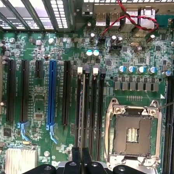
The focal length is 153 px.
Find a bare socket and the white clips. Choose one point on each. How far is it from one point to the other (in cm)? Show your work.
Bare socket: pixel (133, 133), depth ≈ 21.5 cm
White clips: pixel (80, 70), depth ≈ 20.2 cm
Difference across the image ≈ 11.6 cm
Depth difference = 21.5 − 20.2 = 1.3 cm
Total distance = √(difference across the image² + depth difference²) = √(11.6² + 1.3²) = 11.7 cm
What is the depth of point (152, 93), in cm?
21.2
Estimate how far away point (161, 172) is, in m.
0.214
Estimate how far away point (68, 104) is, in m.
0.219
